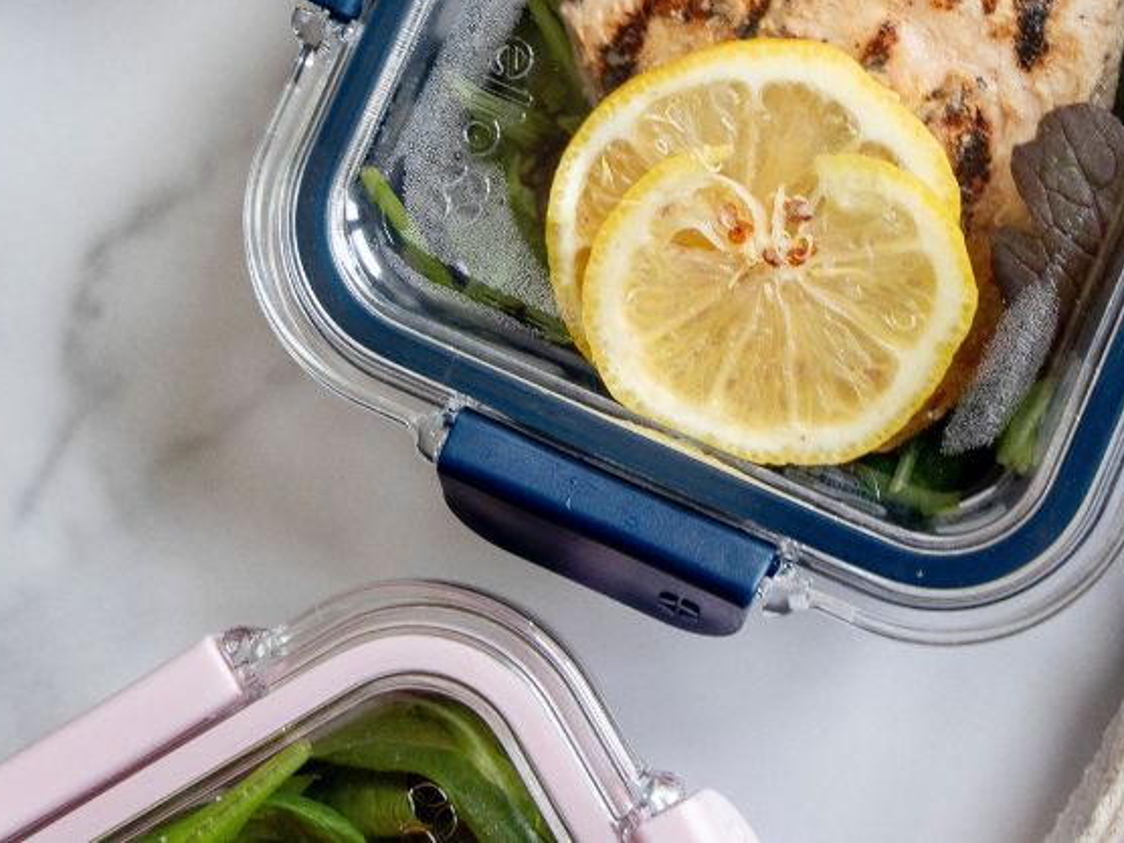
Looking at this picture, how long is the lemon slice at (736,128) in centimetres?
5.5 cm, roughly.
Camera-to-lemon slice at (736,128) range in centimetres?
The camera is 51.3 cm from the lemon slice at (736,128).
